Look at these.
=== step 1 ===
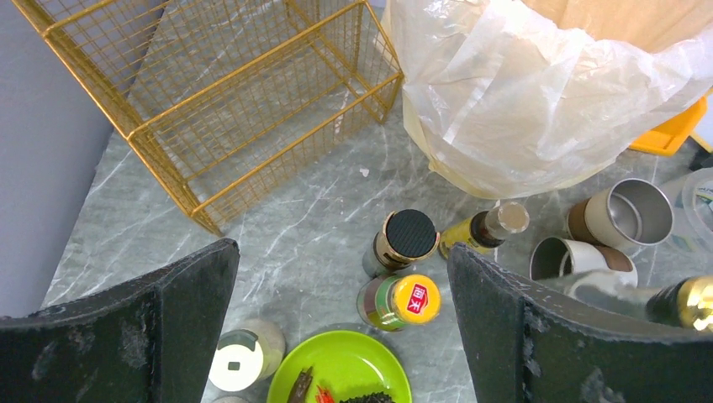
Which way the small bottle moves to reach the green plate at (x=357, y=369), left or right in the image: left.
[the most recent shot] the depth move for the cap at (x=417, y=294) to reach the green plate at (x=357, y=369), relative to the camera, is farther
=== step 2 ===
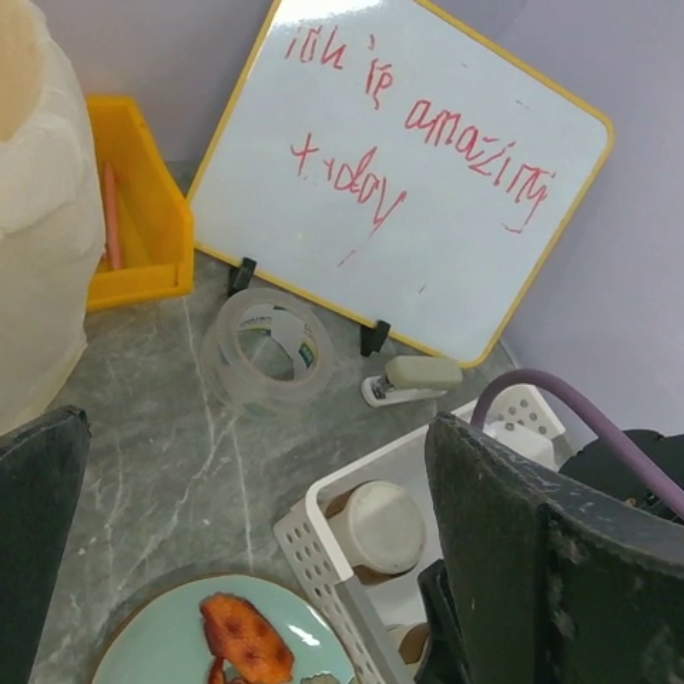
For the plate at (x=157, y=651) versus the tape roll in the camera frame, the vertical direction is down.
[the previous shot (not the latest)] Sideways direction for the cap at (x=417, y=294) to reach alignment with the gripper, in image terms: left.
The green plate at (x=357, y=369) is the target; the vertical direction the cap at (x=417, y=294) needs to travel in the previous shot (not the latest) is down.
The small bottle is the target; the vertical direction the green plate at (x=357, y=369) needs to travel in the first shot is up.
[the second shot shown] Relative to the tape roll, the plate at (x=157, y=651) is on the left in the image.
